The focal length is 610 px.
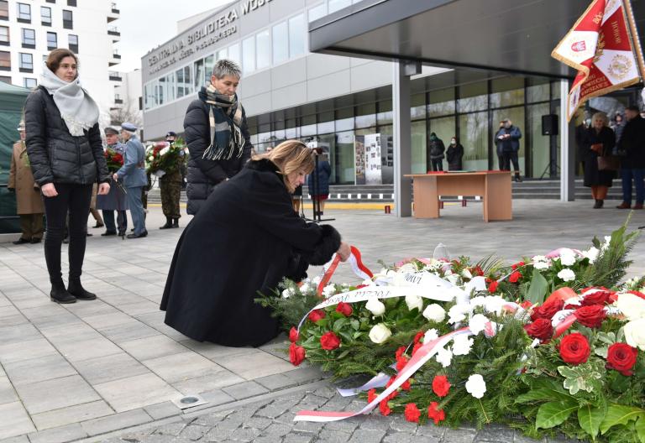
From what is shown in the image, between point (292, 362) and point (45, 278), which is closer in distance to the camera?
point (292, 362)

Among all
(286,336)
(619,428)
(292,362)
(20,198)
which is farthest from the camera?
(20,198)

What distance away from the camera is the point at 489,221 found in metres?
11.3

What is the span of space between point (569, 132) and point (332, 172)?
1527 centimetres

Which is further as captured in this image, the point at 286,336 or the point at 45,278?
the point at 45,278

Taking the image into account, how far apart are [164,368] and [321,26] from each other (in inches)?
317

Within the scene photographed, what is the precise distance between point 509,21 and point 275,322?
812cm

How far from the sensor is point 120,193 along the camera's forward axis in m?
10.7

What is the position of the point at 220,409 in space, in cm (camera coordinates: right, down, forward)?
(-45, 82, 266)

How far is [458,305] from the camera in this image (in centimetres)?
270

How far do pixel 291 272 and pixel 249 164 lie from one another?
2.35 feet

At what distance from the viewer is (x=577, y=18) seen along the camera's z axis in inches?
393

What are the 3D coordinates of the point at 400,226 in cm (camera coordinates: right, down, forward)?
(144, 9, 1124)

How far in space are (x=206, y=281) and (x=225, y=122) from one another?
66.6 inches

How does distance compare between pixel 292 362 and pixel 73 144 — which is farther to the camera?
pixel 73 144

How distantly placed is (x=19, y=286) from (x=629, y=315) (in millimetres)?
5496

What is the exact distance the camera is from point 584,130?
1338cm

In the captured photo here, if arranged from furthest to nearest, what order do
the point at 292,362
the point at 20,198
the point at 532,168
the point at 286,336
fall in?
1. the point at 532,168
2. the point at 20,198
3. the point at 286,336
4. the point at 292,362

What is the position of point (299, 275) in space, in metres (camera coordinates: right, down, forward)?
(-0.15, 0.35, 3.88)

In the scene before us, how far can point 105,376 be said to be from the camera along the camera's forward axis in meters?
3.15

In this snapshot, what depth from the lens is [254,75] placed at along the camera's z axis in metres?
29.3

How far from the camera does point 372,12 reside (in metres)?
9.30

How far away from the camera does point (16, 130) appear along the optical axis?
1095 centimetres
